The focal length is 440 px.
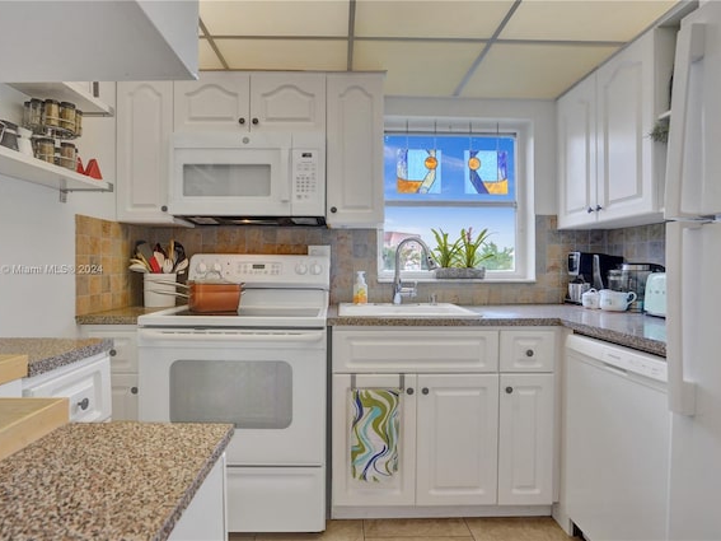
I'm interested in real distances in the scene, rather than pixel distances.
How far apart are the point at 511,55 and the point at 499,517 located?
2072 millimetres

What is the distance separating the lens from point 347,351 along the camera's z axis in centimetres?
185

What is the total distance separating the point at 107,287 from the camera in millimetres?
2094

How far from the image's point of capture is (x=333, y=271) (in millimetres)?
2457

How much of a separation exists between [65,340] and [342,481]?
1.20 meters

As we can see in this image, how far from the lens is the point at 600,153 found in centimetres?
208

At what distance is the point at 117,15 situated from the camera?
489 mm

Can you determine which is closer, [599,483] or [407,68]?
[599,483]

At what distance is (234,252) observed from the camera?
7.94 ft

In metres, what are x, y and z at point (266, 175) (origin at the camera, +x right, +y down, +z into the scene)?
(-0.45, -0.46, 2.11)

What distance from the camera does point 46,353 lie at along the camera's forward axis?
1.07 m

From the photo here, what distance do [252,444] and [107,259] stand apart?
1.14m

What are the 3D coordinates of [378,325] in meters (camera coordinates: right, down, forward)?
(0.07, 0.23, 1.85)

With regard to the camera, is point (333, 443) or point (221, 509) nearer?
point (221, 509)

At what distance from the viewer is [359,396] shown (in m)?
1.83

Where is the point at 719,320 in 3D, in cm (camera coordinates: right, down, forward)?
(78, 11, 99)

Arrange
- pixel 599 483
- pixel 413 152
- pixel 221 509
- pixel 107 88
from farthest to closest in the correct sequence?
1. pixel 413 152
2. pixel 107 88
3. pixel 599 483
4. pixel 221 509

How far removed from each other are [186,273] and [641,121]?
88.1 inches

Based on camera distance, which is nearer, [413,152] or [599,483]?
[599,483]

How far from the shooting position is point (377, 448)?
184 centimetres

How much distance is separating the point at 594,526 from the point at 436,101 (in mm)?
2124

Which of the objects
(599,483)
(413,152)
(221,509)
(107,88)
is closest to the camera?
(221,509)

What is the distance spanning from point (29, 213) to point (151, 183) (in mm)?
639
